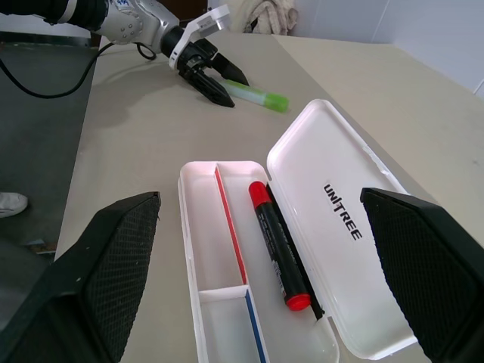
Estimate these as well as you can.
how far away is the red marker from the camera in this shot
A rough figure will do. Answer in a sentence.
The red marker sits about 21 cm away.
